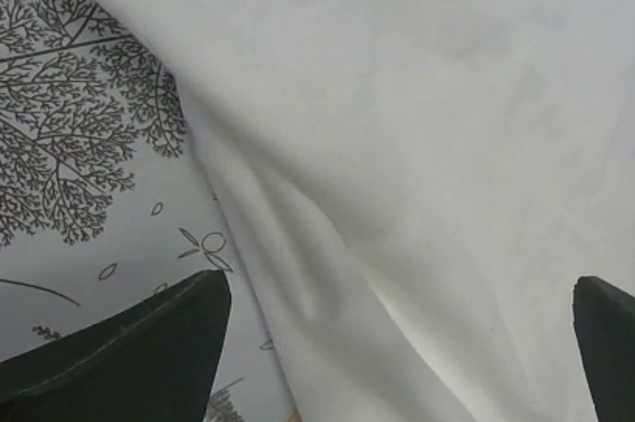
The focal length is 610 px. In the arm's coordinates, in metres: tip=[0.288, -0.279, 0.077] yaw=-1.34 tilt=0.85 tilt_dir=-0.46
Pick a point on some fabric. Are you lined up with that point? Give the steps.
Fabric: at (69, 204)
Going straight down, the gripper lands at: (294, 235)
Error right in the image ≈ -0.062 m
Error up in the image ≈ 0.019 m
Image right, in the arm's axes = (cos(yaw), sin(yaw)) = (cos(-1.34), sin(-1.34)) = (0.229, -0.973)
Image up, in the arm's axes = (-sin(yaw), cos(yaw)) = (0.973, 0.229)
Move = error right · image right + error up · image up = -0.062 · (0.229, -0.973) + 0.019 · (0.973, 0.229) = (0.004, 0.065) m
Target = tip + move = (0.288, -0.279) + (0.004, 0.065) = (0.292, -0.214) m
Distance to move = √(0.004² + 0.065²) = 0.065 m
Lined up (within 0.02 m)? 0.065 ≥ 0.02, so no
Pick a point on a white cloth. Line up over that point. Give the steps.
White cloth: at (463, 62)
Going straight down, the gripper lands at: (294, 235)
Error right in the image ≈ 0.065 m
Error up in the image ≈ 0.054 m
Image right, in the arm's axes = (cos(yaw), sin(yaw)) = (cos(-1.34), sin(-1.34)) = (0.229, -0.973)
Image up, in the arm's axes = (-sin(yaw), cos(yaw)) = (0.973, 0.229)
Move = error right · image right + error up · image up = 0.065 · (0.229, -0.973) + 0.054 · (0.973, 0.229) = (0.067, -0.051) m
Target = tip + move = (0.288, -0.279) + (0.067, -0.051) = (0.355, -0.330) m
Distance to move = √(0.067² + (-0.051)²) = 0.084 m
Lined up to begin with (within 0.02 m)? 0.084 ≥ 0.02, so no
